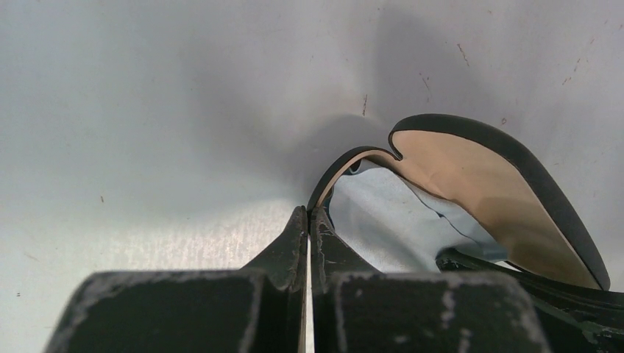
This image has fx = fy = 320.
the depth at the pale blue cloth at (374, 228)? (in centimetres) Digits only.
18.2
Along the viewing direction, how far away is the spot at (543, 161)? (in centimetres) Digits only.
23.0
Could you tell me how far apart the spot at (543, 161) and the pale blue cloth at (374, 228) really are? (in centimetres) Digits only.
14.8
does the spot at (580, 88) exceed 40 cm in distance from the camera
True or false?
false
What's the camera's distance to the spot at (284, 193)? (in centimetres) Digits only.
16.1
